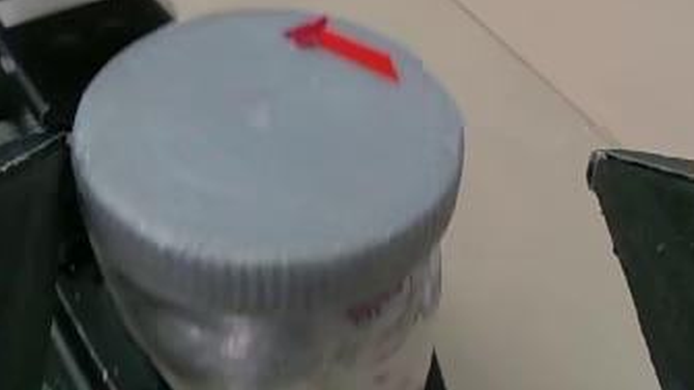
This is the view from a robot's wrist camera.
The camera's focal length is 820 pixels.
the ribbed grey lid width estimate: 5 cm
